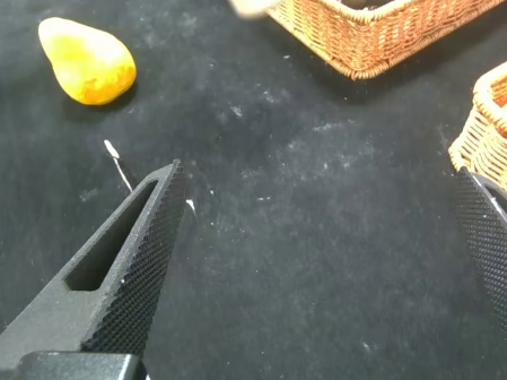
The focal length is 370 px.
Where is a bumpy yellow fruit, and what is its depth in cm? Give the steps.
Position in the image: (92, 59)
Endpoints: (54, 71), (120, 41)
Size in pixels = √((120 − 54)² + (71 − 41)²) = 72 px
Physical size ≈ 6.6 cm
Distance = focal length × physical size ÷ size in pixels = 370 × 6.6 ÷ 72 = 33.9 cm
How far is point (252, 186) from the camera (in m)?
0.303
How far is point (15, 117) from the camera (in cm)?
37.6
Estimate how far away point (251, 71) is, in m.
0.382
